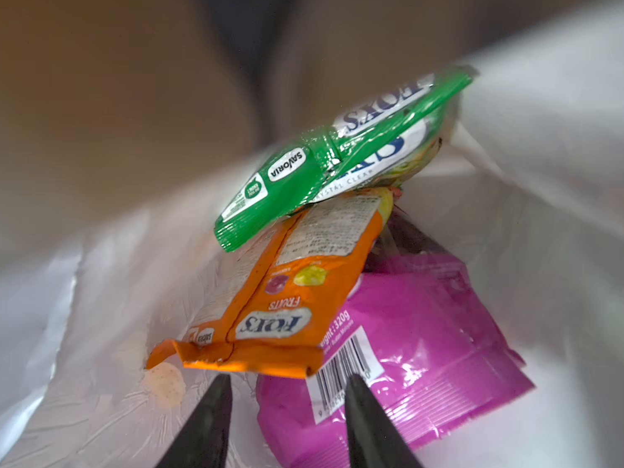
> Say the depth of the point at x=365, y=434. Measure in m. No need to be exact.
About 0.07 m
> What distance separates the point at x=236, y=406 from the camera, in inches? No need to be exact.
About 8 in
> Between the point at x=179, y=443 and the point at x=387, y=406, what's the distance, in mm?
About 110 mm
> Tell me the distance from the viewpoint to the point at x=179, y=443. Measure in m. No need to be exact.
About 0.06 m
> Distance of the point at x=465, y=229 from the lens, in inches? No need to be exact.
About 10 in
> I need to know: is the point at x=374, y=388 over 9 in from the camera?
Nope
